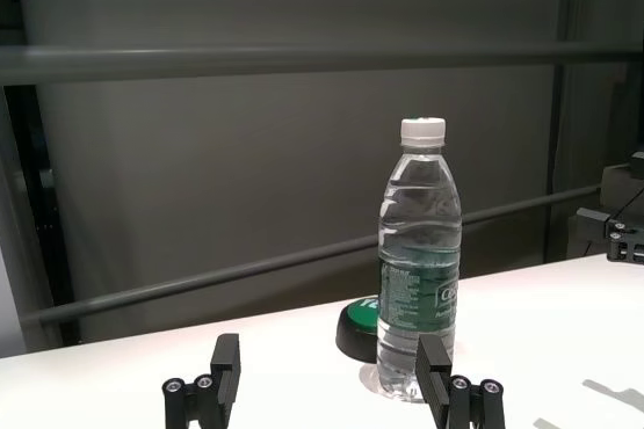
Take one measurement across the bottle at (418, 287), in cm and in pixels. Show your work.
Physical size ≈ 22.1 cm
Edges: (416, 400), (422, 119)
Size in the image = √((422 − 416)² + (400 − 119)²) = 281 px
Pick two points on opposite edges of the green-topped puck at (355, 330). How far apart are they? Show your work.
Physical size ≈ 6.0 cm
Edges: (355, 358), (357, 300)
Size in the image = √((357 − 355)² + (358 − 300)²) = 58 px
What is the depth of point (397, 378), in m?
0.367
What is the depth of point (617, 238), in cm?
26.2
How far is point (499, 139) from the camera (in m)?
1.208
